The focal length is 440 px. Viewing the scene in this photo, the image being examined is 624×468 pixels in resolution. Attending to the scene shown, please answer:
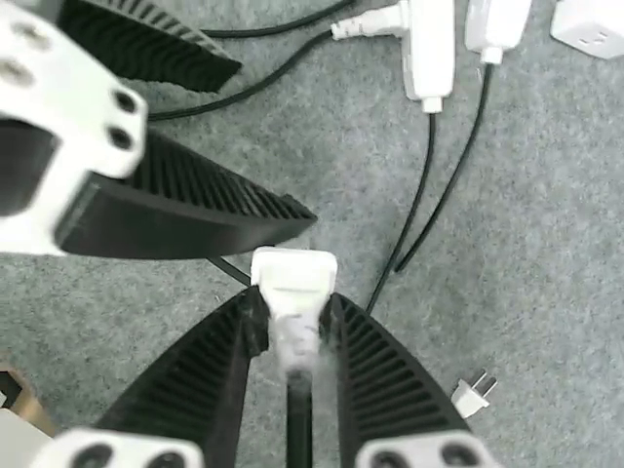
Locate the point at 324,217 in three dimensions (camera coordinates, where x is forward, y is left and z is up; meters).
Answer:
(0.248, -0.002, 0.009)

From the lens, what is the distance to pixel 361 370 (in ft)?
0.319

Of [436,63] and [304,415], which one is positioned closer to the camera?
[304,415]

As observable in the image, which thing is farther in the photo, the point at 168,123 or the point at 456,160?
the point at 456,160

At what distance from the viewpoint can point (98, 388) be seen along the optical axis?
0.242m

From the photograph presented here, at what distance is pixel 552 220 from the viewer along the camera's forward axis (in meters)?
0.282

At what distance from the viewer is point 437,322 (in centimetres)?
28.1

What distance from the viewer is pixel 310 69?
0.748 ft

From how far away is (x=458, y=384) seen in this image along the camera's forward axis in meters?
0.296

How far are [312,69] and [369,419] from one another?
18.8 cm

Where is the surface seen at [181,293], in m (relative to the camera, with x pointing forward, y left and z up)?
(0.240, 0.076, -0.033)

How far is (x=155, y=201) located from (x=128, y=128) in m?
0.014

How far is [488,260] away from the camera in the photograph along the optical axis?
0.914 feet

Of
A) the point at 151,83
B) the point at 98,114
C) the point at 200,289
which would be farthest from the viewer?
the point at 200,289

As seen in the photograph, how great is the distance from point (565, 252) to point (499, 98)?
0.368 feet

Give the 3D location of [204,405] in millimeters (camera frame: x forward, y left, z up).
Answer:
(86, 23, -33)

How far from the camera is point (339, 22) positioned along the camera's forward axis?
0.224 meters

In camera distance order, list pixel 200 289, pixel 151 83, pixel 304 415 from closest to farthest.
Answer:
pixel 304 415
pixel 151 83
pixel 200 289

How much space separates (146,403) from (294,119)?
0.176 metres

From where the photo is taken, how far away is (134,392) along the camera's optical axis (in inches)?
3.38

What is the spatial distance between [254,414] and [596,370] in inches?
9.65

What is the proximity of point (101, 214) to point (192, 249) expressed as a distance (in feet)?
0.071

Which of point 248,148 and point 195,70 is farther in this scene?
point 248,148
